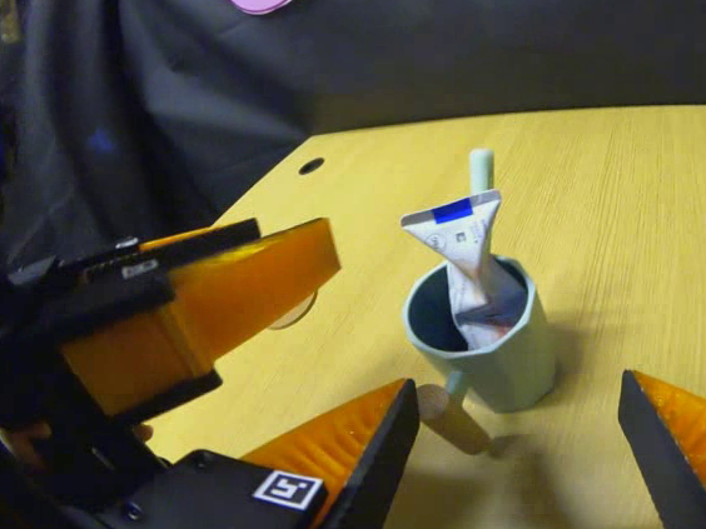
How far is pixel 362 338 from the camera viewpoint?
1.230 feet

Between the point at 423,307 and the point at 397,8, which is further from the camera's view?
the point at 397,8

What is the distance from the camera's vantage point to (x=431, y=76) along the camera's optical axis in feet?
1.89

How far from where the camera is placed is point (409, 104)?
2.135 feet

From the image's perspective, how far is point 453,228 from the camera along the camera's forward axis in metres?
0.17

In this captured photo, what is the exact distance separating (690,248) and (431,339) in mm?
234

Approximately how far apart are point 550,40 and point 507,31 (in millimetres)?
64

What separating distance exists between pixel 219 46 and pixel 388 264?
634 millimetres

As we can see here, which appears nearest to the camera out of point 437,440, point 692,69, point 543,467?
point 543,467

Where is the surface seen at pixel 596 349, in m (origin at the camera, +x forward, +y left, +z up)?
(0.241, -0.166, -0.075)

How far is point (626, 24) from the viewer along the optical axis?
1.092 feet

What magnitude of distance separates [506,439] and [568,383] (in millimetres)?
64

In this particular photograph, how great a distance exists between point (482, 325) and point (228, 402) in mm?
318

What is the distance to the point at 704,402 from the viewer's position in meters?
0.09

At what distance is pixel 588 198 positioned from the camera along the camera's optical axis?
35.0 centimetres

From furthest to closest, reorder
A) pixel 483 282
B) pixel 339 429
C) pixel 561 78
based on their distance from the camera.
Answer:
pixel 561 78
pixel 483 282
pixel 339 429

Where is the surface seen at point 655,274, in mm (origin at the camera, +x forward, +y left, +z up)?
(250, -234, -16)

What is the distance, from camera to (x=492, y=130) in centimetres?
54.6

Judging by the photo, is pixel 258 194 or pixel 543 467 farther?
pixel 258 194

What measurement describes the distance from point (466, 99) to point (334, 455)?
0.62 meters

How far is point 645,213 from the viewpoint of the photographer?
0.29 m

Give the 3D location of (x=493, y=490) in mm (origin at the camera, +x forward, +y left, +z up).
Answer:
(216, -72, -174)

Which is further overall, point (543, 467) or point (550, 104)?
point (550, 104)
